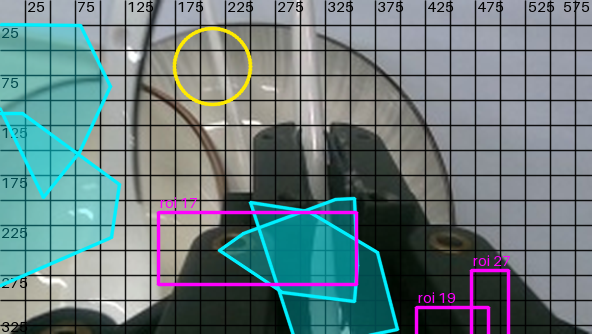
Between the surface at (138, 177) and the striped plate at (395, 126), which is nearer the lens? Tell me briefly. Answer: The surface at (138, 177), it seems.
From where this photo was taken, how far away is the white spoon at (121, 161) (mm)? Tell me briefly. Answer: Depth: 155 millimetres.
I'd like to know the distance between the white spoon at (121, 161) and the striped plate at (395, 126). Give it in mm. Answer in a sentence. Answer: My estimate is 94 millimetres.
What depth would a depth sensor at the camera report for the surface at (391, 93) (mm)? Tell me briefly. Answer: 181 millimetres, roughly.
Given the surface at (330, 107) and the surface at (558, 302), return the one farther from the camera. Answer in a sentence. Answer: The farther one is the surface at (330, 107).
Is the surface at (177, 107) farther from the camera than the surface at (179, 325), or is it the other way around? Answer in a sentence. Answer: The surface at (177, 107) sits farther back.
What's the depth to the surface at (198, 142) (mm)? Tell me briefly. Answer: Maybe 143 millimetres.
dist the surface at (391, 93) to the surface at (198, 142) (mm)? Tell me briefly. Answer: Straight line: 75 millimetres.
